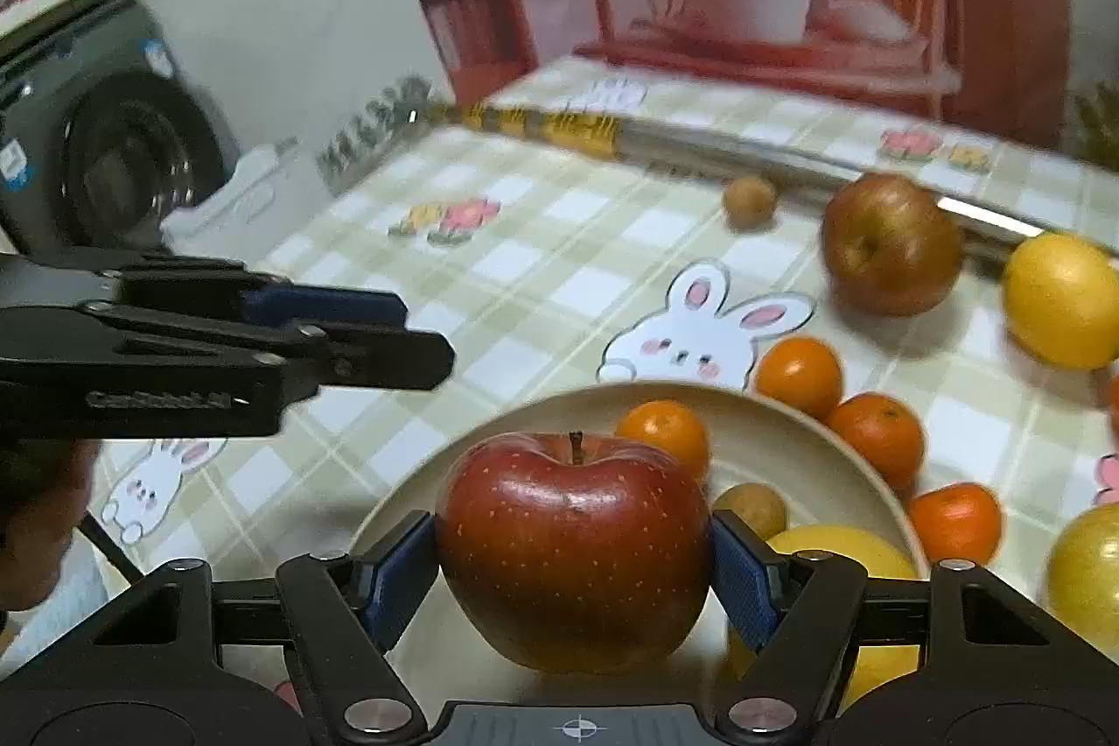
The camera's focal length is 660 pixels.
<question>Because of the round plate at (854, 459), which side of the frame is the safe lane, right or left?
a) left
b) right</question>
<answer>a</answer>
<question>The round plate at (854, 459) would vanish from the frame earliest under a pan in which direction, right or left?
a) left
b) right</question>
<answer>a</answer>
